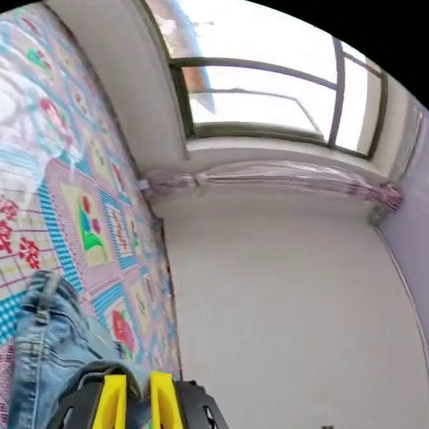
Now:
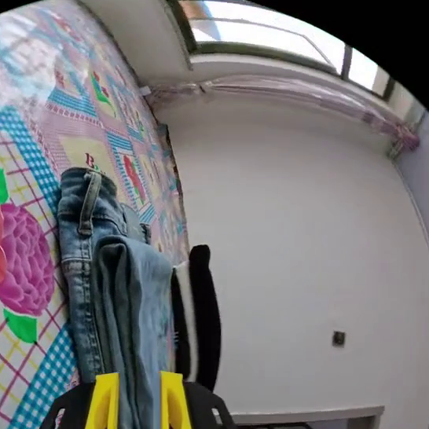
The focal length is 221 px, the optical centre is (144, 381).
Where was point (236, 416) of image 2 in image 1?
out of view
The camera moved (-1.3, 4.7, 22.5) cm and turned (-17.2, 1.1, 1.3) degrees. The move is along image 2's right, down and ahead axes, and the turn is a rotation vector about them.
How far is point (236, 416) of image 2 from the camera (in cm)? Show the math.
Match in image 1: out of view, so can't triangulate
Depth by eye ≈ 130.2 cm
